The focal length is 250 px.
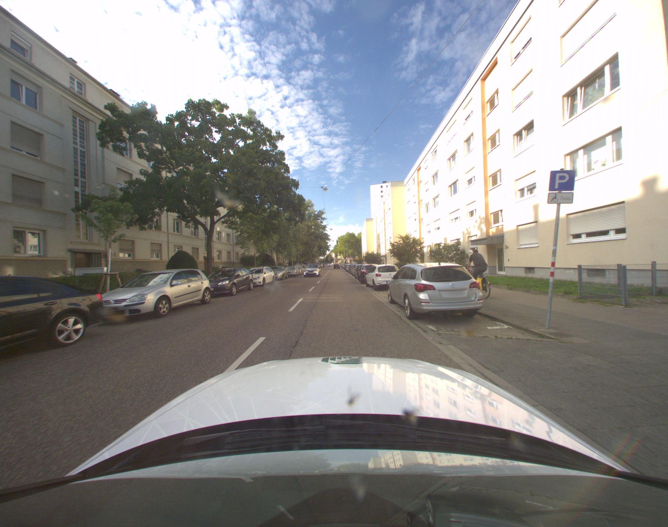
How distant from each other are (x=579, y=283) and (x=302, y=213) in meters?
16.4

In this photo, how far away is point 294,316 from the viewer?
736 centimetres

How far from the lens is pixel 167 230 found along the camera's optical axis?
27.3 metres

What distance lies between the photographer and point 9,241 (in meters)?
14.0

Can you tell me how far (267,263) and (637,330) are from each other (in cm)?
4724

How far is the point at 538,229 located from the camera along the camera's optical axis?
13.7 metres

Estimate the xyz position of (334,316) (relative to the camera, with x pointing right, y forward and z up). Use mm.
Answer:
(-123, 7399, -1580)

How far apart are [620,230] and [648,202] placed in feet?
5.65

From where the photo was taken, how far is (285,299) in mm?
10618

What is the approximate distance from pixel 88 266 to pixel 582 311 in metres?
28.4

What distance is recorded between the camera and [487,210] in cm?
1865

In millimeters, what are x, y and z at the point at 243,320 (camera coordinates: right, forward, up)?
(-2560, 6725, -1559)

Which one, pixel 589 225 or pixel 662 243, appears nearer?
pixel 662 243

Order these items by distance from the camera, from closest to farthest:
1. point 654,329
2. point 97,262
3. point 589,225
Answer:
point 654,329 < point 589,225 < point 97,262

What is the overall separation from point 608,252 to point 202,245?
126 feet

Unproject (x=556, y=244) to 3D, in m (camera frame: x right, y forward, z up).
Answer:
(10.79, 12.36, 0.87)

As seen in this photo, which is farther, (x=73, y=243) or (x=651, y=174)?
(x=73, y=243)

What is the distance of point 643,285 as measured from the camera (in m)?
8.51

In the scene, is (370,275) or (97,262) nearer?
(370,275)

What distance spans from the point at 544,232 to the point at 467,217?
29.0ft

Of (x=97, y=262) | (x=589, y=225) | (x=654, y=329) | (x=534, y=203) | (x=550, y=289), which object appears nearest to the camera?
(x=654, y=329)

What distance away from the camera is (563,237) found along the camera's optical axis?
39.3 feet

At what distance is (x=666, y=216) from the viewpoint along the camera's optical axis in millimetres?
8026
